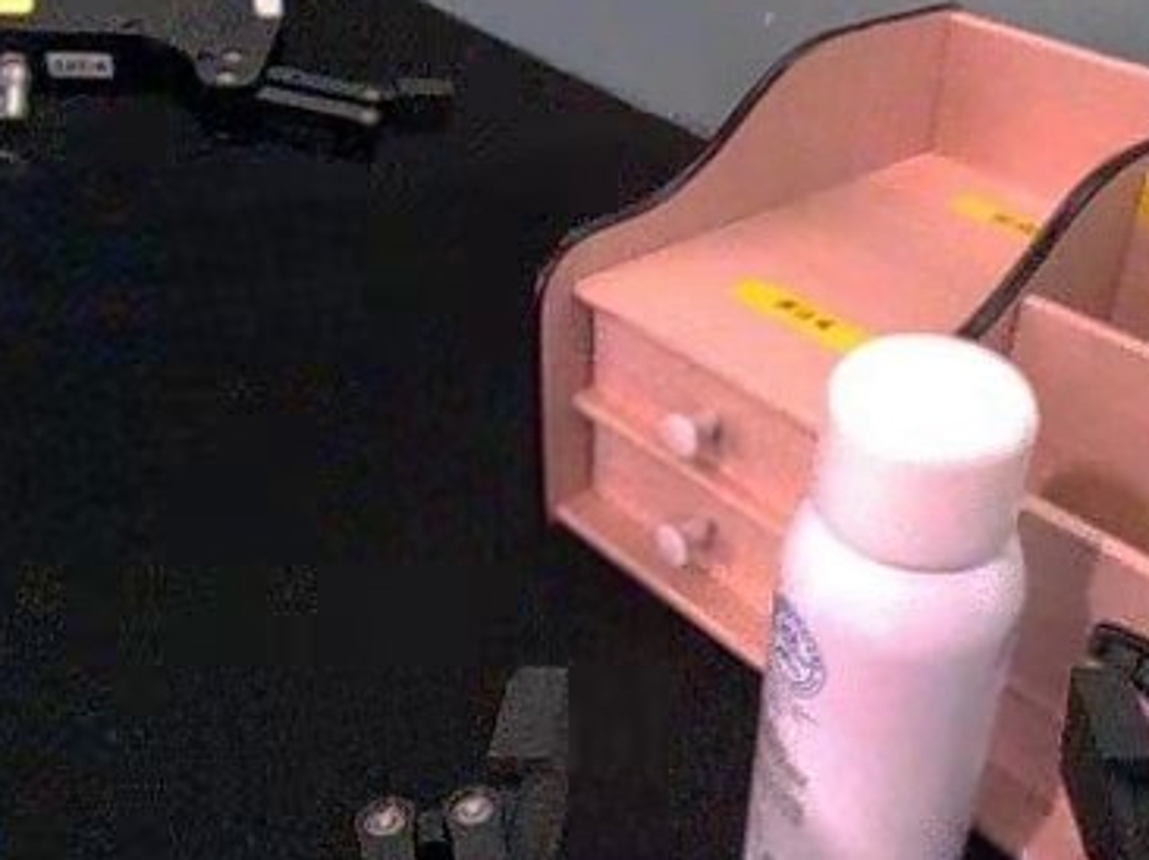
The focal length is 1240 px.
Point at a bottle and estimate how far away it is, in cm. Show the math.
Position in the image: (905, 579)
Edges: (773, 635), (1006, 671)
Size in pixels = sqrt((1006 - 773)^2 + (671 - 635)^2) = 236 px
Actual size ≈ 4.1 cm
Depth = focal length * actual size / size in pixels = 1240 * 4.1 / 236 = 21.5 cm
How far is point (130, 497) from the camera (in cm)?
38.5
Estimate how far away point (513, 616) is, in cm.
35.4
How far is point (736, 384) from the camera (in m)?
0.322
